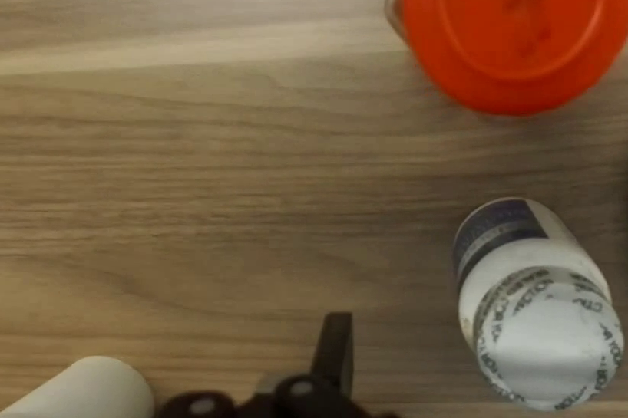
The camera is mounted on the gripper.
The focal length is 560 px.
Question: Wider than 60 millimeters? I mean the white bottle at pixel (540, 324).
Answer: No

